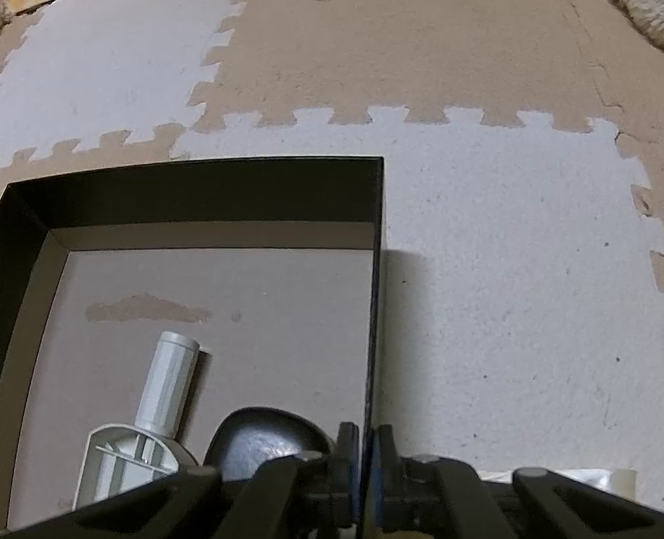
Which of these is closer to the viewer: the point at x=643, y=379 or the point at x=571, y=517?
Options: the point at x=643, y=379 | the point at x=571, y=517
the point at x=571, y=517

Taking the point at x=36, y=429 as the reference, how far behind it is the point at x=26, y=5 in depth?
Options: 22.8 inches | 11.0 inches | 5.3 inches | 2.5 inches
11.0 inches

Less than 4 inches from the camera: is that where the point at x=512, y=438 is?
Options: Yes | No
No

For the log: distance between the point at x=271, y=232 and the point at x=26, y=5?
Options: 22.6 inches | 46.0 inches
22.6 inches

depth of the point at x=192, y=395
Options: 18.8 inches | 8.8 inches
8.8 inches

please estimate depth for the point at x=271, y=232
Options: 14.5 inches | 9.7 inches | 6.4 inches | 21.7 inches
9.7 inches

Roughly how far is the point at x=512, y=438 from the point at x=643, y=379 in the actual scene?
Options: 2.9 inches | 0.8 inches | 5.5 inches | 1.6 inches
2.9 inches

